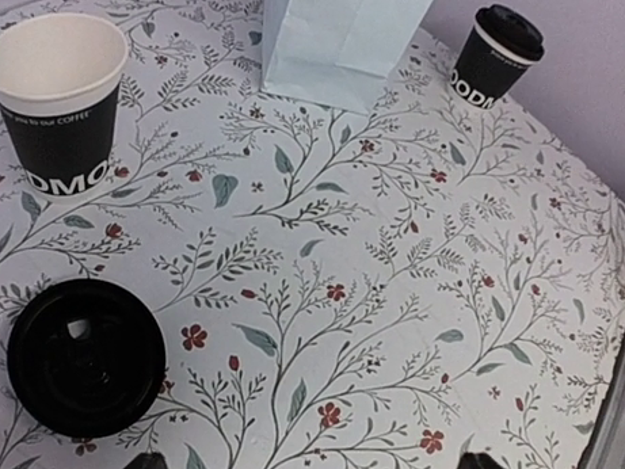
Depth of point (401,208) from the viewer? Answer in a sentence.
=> Point (401,208) sits 391 millimetres from the camera.
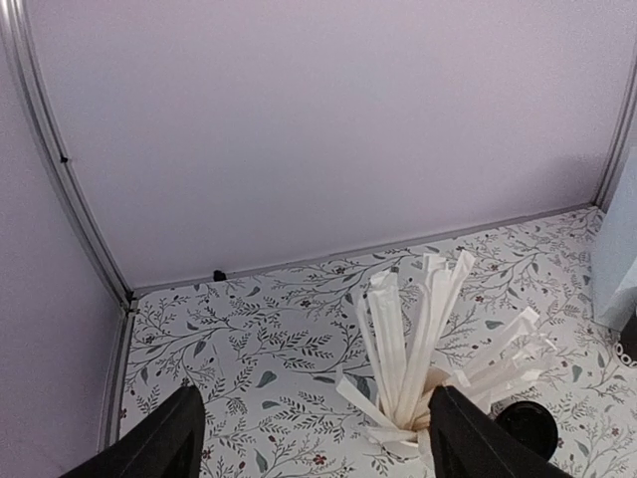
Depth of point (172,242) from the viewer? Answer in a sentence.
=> Point (172,242) sits 550 millimetres from the camera.
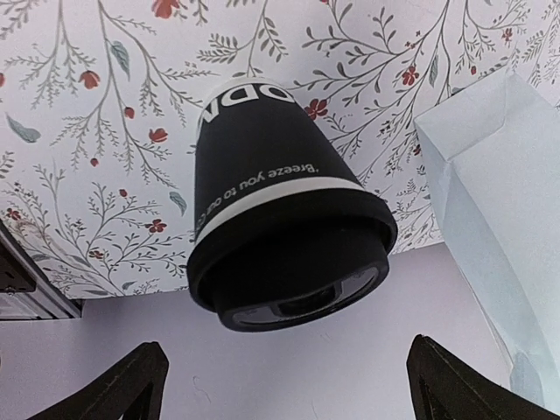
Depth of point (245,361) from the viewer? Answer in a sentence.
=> Point (245,361) sits 367 millimetres from the camera.
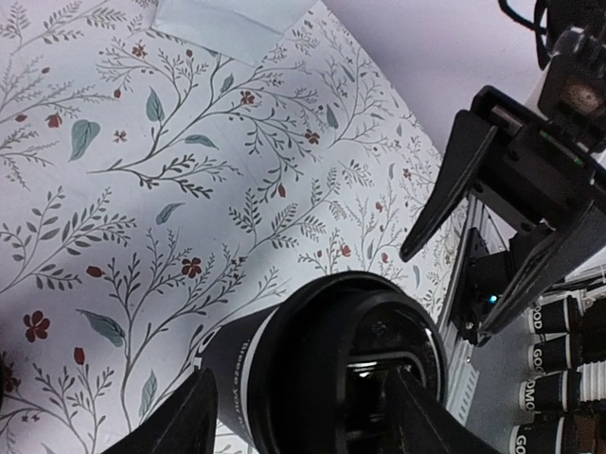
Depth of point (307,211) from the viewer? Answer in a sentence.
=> Point (307,211) sits 275 millimetres from the camera.
